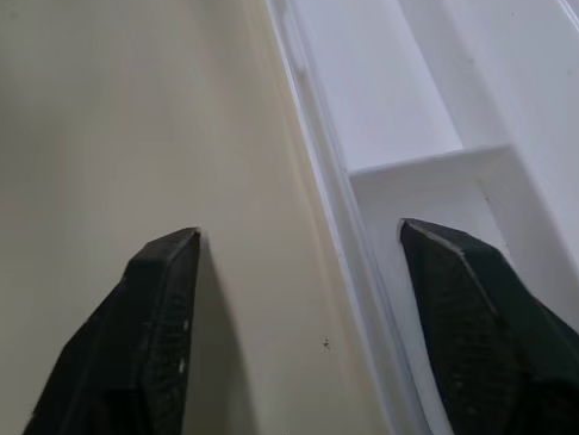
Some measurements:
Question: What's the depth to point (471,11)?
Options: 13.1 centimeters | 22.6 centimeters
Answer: 13.1 centimeters

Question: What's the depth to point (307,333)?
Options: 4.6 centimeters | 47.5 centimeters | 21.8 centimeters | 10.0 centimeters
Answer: 10.0 centimeters

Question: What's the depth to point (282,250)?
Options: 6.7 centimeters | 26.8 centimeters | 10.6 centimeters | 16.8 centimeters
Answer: 10.6 centimeters

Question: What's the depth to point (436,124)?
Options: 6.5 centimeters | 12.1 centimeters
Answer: 12.1 centimeters

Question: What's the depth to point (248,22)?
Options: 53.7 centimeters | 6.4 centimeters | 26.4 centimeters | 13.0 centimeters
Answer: 13.0 centimeters

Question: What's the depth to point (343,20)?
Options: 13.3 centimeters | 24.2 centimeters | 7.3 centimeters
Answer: 13.3 centimeters

